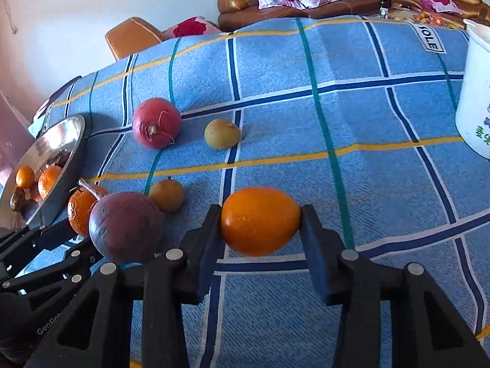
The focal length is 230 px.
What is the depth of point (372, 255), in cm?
10.8
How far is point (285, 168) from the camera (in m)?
0.167
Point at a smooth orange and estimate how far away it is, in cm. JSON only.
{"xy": [260, 221], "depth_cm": 9.9}
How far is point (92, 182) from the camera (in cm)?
20.2
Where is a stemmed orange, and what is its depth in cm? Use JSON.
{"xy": [78, 212], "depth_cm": 13.3}
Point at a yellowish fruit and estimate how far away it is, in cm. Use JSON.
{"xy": [222, 134], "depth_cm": 18.3}
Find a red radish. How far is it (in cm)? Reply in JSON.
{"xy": [156, 128], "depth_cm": 18.9}
